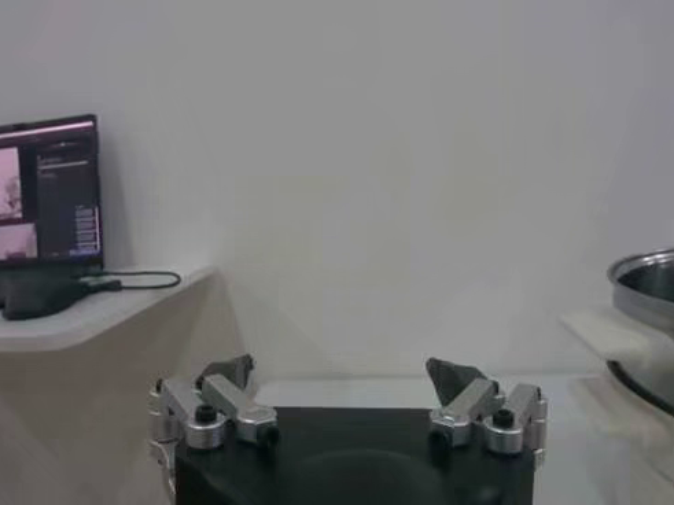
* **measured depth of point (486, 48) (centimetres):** 65
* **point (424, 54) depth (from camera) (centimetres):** 66
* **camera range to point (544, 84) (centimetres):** 64
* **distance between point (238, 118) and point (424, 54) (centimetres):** 30
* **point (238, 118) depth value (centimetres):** 72
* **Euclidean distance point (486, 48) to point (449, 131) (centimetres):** 12
